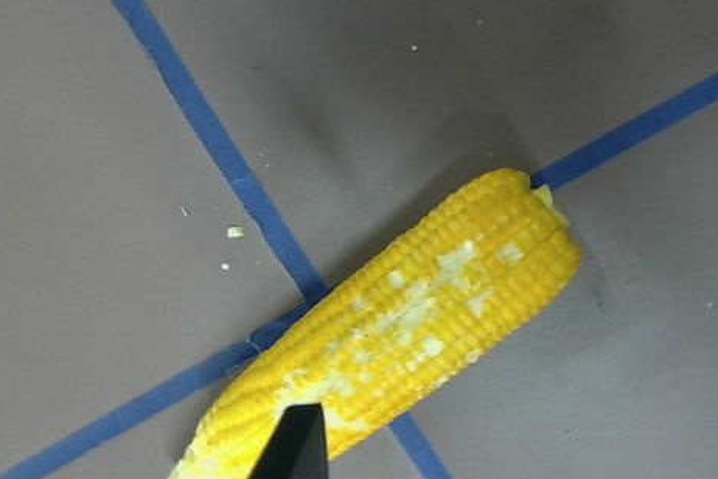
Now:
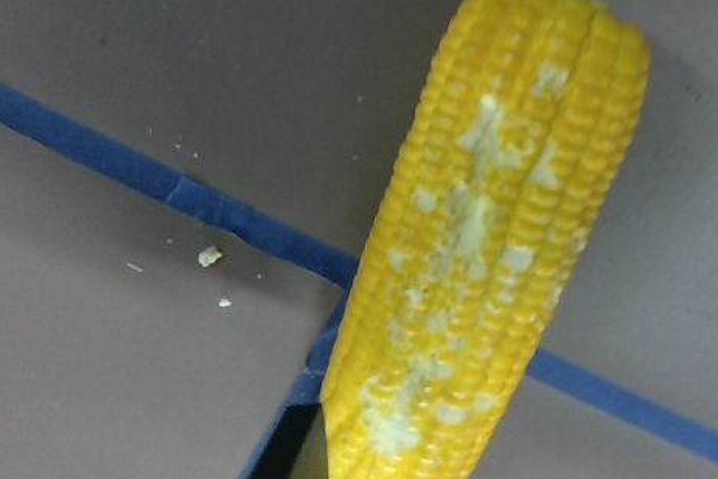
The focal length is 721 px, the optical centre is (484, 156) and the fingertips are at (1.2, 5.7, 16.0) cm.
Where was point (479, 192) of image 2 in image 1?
[432, 294]
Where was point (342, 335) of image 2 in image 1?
[293, 331]
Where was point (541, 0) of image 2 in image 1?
[532, 203]
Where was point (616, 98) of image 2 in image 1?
[542, 284]
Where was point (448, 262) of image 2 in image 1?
[389, 326]
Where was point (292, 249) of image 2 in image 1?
[289, 257]
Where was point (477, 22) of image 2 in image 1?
[489, 194]
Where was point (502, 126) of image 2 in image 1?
[468, 264]
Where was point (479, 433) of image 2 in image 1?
[343, 442]
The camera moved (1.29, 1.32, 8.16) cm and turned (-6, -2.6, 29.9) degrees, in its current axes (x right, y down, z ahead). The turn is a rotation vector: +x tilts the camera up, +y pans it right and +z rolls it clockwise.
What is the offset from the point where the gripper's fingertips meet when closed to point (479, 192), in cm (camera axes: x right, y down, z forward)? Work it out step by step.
Same point in image 1: (432, 294)
Lens distortion: small
Corrected for the turn = (432, 294) rotated by (6, 2.6, -29.9) degrees = (519, 219)
Disparity in x = 519 - 479 = 40 px
Pixels from centre = 519 - 484 = 35 px
Depth = (focal length * move right - pixels from centre * move ahead) / disparity = (721 * 1.29 - 35 * 8.16) / 40 = (930.09 - 285.6) / 40 = 644.49 / 40 = 16.1 cm
Right of the camera = (x - centre x) * depth / focal length = (479 - 484) * 16.1 / 721 = -0.1 cm
Down from the camera = (y - centre y) * depth / focal length = (192 - 156) * 16.1 / 721 = 0.8 cm
Offset = (right, down, depth) - fingertips = (-0.1, 0.8, 16.1) - (1.2, 5.7, 16.0) = (-1.3, -4.9, 0.1) cm
Would closing now pinch that exact spot? no
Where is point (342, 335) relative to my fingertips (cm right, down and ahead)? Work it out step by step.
Same point in image 1: (293, 331)
Lens distortion: small
Corrected for the turn = (293, 331) rotated by (6, 2.6, -29.9) degrees = (420, 316)
Disparity in x = 420 - 342 = 78 px
Pixels from centre = 420 - 484 = -64 px
Depth = (focal length * move right - pixels from centre * move ahead) / disparity = (721 * 1.29 - (-64) * 8.16) / 78 = (930.09 - (-522.24)) / 78 = 1452.33 / 78 = 18.6 cm
Right of the camera = (x - centre x) * depth / focal length = (342 - 484) * 18.6 / 721 = -3.7 cm
Down from the camera = (y - centre y) * depth / focal length = (335 - 156) * 18.6 / 721 = 4.6 cm
Offset = (right, down, depth) - fingertips = (-3.7, 4.6, 18.6) - (1.2, 5.7, 16.0) = (-4.9, -1.1, 2.6) cm
Would closing now pinch that exact spot? no
